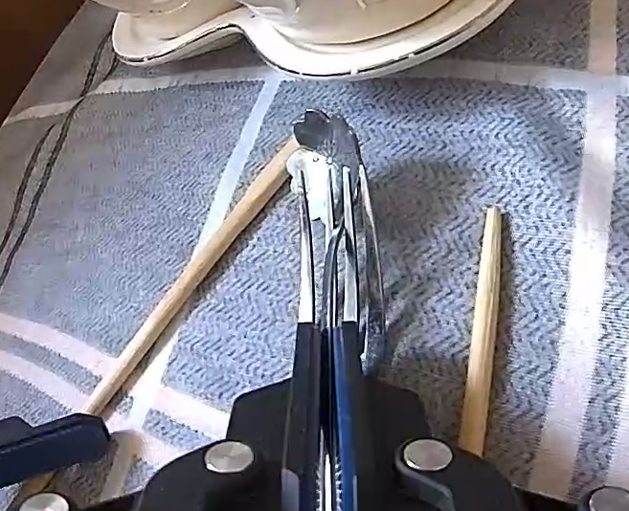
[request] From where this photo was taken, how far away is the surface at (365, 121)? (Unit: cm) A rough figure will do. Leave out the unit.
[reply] 17
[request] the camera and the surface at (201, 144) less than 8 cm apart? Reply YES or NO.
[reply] NO
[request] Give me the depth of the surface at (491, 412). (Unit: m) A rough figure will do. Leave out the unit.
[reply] 0.11
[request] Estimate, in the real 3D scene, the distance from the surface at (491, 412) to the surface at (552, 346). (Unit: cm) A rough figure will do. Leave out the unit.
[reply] 2
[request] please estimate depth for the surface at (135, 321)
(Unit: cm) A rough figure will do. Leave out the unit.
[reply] 18
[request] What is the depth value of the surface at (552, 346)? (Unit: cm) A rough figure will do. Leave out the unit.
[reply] 11
